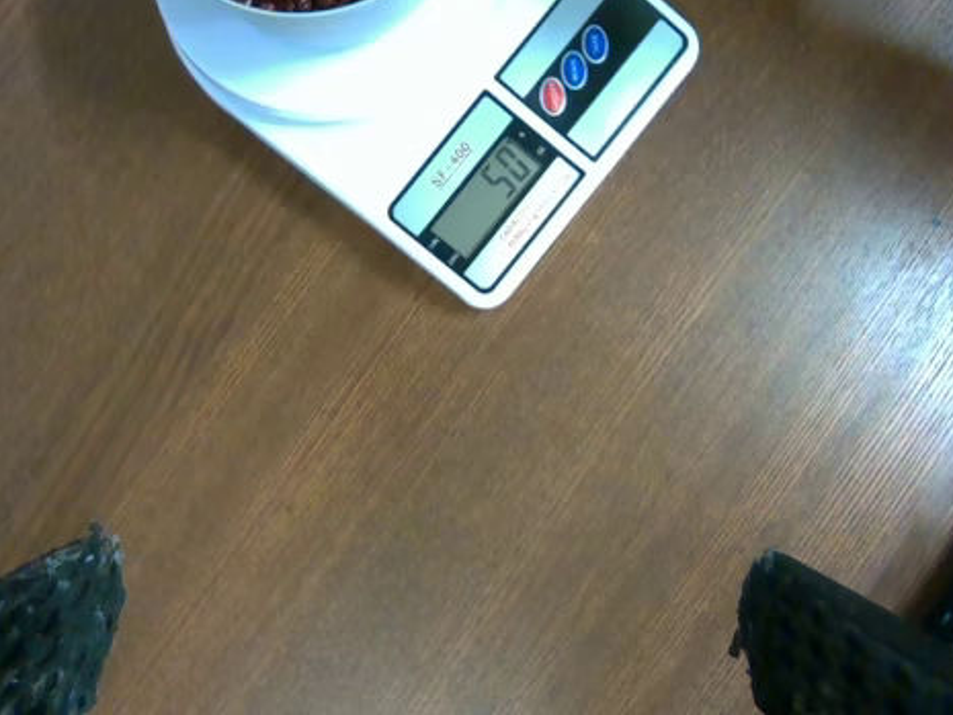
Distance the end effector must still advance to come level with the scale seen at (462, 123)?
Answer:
0.222 m
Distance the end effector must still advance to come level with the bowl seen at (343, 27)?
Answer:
0.193 m
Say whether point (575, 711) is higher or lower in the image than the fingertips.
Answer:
lower
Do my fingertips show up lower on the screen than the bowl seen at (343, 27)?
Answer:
yes
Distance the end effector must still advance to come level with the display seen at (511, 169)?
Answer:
0.215 m
